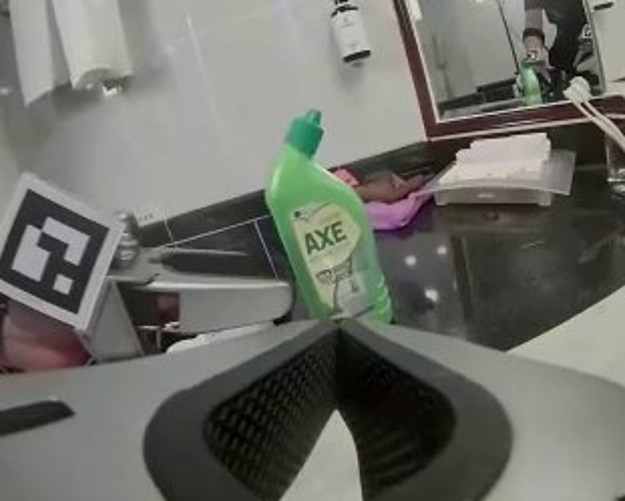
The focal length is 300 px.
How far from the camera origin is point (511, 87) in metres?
0.479

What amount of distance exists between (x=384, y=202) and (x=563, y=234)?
32.5 cm

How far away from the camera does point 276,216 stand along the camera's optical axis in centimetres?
27.2

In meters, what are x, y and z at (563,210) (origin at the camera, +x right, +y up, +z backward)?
(0.367, 0.037, -0.363)

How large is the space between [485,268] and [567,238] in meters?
0.119

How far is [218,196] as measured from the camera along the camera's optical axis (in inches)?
28.95

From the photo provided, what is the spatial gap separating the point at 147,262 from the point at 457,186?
0.473m

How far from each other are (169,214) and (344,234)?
2.062 ft

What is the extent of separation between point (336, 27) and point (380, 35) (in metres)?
0.120

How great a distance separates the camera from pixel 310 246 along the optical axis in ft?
0.910

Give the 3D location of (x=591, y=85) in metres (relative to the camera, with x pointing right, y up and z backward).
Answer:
(0.492, 0.254, -0.348)

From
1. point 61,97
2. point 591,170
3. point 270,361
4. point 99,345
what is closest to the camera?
point 270,361

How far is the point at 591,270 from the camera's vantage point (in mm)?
262

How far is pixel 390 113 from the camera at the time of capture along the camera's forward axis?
63.3cm

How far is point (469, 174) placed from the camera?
490mm

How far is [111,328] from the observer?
0.167 metres

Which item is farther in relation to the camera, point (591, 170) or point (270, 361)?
point (591, 170)

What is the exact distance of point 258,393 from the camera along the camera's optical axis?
3.20 inches

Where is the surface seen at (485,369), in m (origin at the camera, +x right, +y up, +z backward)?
(0.046, -0.035, -0.079)

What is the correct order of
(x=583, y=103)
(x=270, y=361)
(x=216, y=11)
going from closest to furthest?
1. (x=270, y=361)
2. (x=583, y=103)
3. (x=216, y=11)

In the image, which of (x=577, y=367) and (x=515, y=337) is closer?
(x=577, y=367)

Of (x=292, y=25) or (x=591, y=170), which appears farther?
(x=292, y=25)

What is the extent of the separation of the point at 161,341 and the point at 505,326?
0.949 ft
